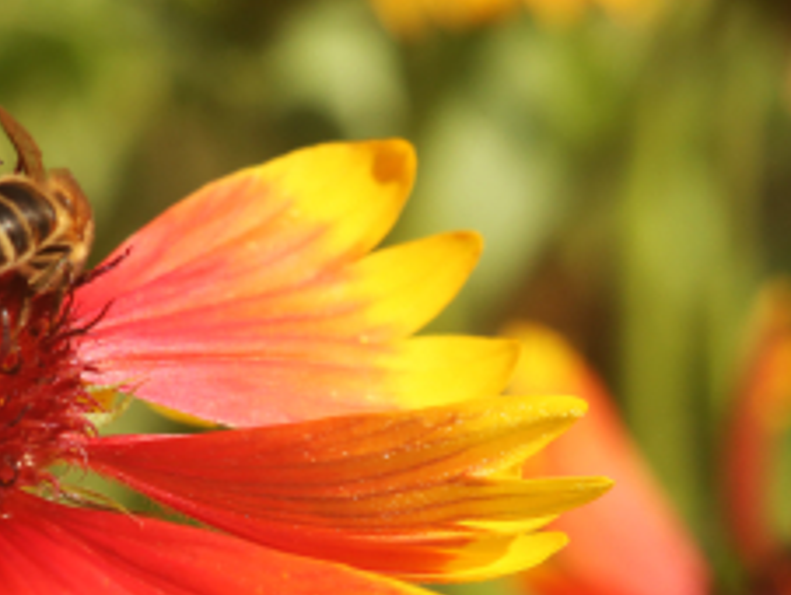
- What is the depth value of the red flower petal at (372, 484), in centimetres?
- Approx. 16.5 centimetres
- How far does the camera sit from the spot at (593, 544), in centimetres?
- Approx. 23.9 centimetres
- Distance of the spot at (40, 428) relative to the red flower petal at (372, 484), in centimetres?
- Approx. 2.5 centimetres
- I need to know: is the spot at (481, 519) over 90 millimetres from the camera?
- Yes
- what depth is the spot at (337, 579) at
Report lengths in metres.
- Approx. 0.164 metres
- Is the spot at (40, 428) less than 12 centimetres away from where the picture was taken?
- No
